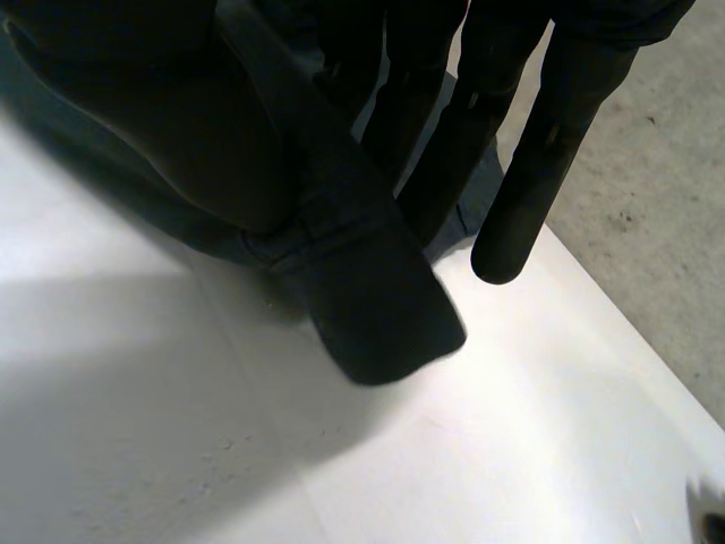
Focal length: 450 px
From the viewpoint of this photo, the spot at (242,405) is 133 mm away.
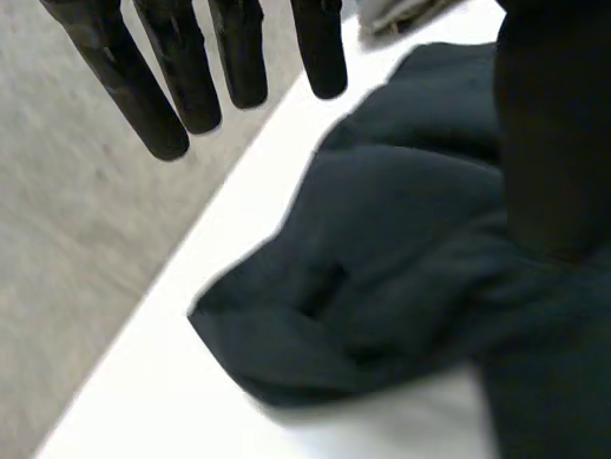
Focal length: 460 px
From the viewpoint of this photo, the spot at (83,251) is 628 mm away.
